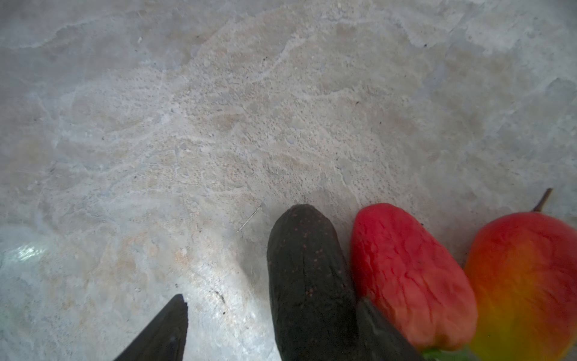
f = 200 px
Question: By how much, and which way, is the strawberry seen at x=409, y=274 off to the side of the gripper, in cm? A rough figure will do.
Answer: 6 centimeters right

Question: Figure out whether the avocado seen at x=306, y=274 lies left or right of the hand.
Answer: Right

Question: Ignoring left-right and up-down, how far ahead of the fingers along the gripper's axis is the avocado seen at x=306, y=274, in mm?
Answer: 6 millimeters

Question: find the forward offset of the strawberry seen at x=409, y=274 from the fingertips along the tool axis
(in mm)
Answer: 9 millimeters

